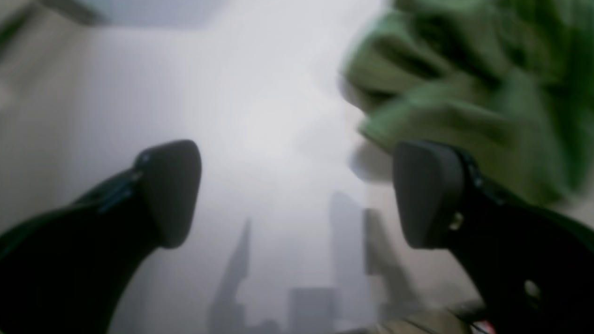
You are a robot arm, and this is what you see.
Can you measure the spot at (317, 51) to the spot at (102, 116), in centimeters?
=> roughly 25 centimeters
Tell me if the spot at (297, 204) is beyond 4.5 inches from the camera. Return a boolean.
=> true
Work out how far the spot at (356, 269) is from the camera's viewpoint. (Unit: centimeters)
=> roughly 19 centimeters
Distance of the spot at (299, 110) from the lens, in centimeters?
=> roughly 22 centimeters
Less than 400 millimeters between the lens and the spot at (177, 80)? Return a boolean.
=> true
